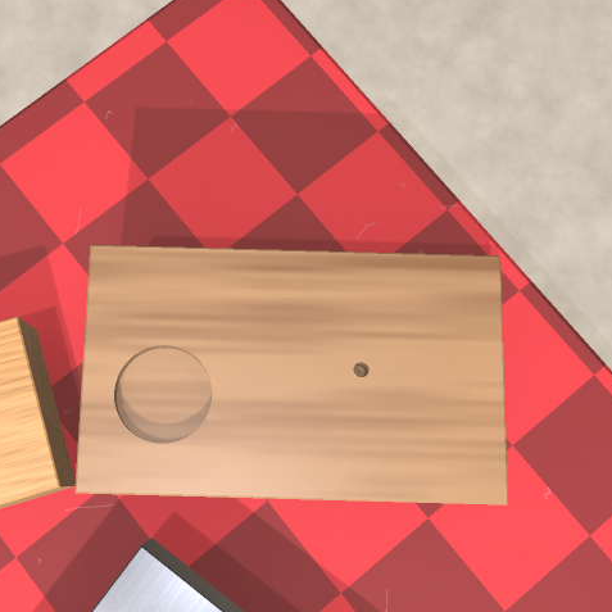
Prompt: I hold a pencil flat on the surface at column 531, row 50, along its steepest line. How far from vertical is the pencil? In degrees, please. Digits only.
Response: 90

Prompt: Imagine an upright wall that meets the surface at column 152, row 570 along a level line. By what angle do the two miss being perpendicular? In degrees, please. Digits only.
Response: 0

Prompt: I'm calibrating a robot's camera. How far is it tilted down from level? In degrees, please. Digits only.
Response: 78

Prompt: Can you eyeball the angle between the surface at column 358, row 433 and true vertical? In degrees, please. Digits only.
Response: 90

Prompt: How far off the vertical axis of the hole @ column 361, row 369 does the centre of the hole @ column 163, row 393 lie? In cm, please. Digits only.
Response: 5

